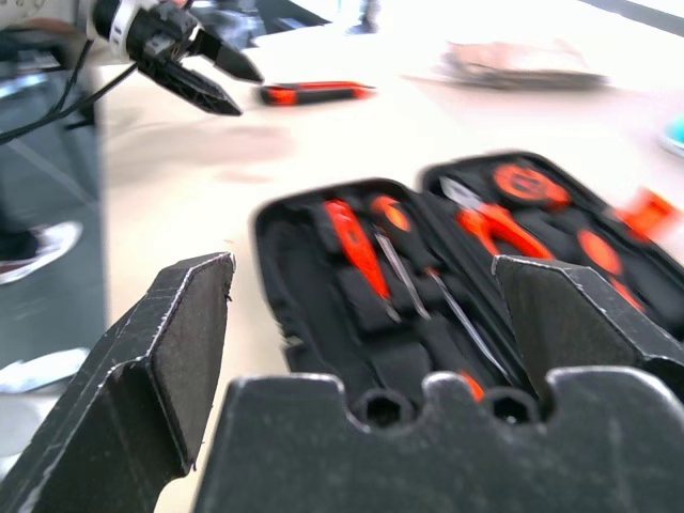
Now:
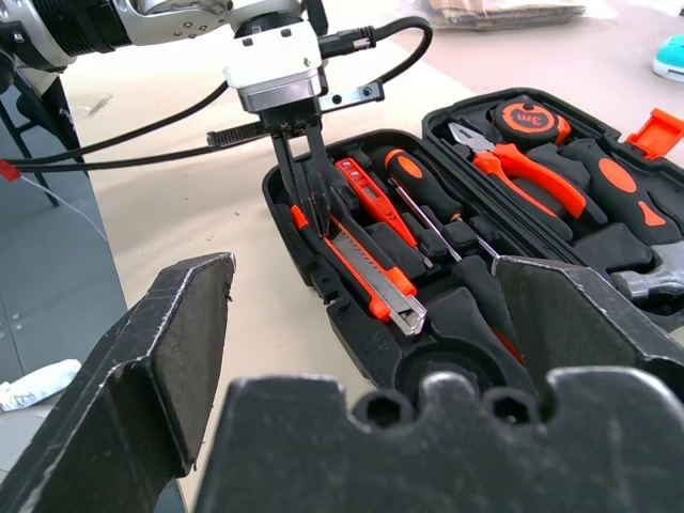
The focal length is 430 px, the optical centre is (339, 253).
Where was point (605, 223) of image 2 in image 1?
hidden
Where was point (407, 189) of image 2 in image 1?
[389, 240]
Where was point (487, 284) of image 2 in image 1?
[444, 344]
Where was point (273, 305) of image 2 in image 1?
[240, 335]
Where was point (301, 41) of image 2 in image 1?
moved
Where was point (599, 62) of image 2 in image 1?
[612, 132]
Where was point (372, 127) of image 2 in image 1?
[369, 174]
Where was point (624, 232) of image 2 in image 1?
hidden
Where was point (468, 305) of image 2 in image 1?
[422, 363]
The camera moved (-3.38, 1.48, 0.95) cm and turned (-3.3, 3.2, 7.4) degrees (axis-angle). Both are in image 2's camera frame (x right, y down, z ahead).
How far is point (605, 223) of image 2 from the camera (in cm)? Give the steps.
Match in image 1: hidden, so can't triangulate
Depth by eye ≈ 29.6 cm
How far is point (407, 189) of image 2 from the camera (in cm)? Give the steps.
Match in image 1: (389, 240)
Lens distortion: small
Without the rotation = (389, 240) rotated by (3.3, -3.2, -7.4) degrees = (361, 211)
Disparity in x = 361 - 407 = -46 px
Pixels from centre = 361 - 339 = 22 px
Depth = (focal length * move right - pixels from centre * move ahead) / disparity = (430 * (-3.38) - 22 * 0.95) / (-46) = (-1453.4 - 20.9) / (-46) = -1474.3 / (-46) = 32.0 cm
